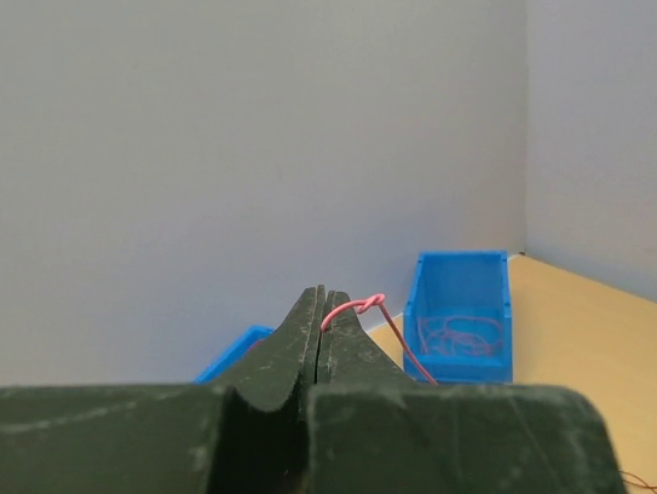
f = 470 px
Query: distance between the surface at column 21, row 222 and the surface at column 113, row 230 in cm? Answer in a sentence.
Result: That's roughly 9.6 cm.
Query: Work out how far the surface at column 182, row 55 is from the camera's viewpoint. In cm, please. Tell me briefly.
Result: 57.5 cm from the camera.
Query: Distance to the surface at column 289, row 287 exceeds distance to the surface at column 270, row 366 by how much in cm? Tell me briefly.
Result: Just about 66.8 cm.
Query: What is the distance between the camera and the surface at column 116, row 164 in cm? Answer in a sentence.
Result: Its depth is about 57.6 cm.
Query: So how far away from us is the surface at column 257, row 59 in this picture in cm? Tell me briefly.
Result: 62.3 cm, roughly.
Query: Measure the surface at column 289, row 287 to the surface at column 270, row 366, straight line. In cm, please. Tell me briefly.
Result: Around 67.1 cm, point to point.
